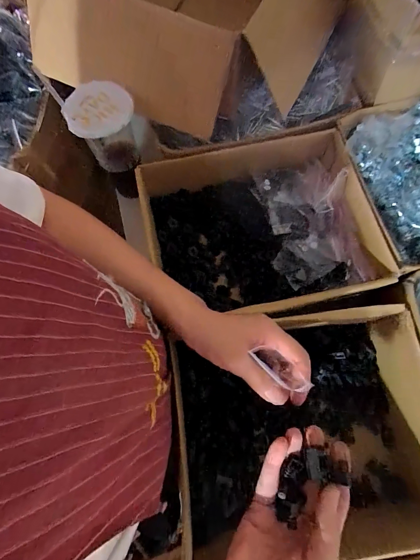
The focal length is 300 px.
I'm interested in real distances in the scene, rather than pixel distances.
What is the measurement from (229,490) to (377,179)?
476 mm

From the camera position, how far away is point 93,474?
0.175 metres

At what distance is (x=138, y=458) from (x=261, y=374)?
13.3 cm

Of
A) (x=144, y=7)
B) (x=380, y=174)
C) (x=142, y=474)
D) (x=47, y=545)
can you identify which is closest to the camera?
(x=47, y=545)

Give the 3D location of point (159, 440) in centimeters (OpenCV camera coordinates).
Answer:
(-4.5, 14.2, 26.2)

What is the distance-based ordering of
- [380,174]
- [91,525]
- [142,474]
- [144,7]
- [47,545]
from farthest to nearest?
1. [380,174]
2. [144,7]
3. [142,474]
4. [91,525]
5. [47,545]

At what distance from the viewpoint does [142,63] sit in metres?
0.449

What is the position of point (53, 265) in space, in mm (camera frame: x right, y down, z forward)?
(-109, -10, 207)

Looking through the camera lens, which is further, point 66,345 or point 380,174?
point 380,174

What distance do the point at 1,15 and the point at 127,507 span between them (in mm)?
726

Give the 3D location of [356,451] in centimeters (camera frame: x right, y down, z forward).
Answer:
(21.0, 24.5, 42.4)

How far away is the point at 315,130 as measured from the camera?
1.503 feet

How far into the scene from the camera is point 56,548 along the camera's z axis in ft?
0.478

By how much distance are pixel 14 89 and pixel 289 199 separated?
0.498 metres

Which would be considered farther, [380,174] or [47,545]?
[380,174]

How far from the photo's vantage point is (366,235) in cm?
43.2

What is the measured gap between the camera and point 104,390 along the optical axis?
0.659 feet

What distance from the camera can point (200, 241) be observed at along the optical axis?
508mm

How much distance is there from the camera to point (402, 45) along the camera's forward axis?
1.281 feet

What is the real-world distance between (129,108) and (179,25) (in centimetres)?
11.3

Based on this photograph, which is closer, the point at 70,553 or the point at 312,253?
the point at 70,553

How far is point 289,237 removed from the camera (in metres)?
0.487

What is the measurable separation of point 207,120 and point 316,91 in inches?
7.37
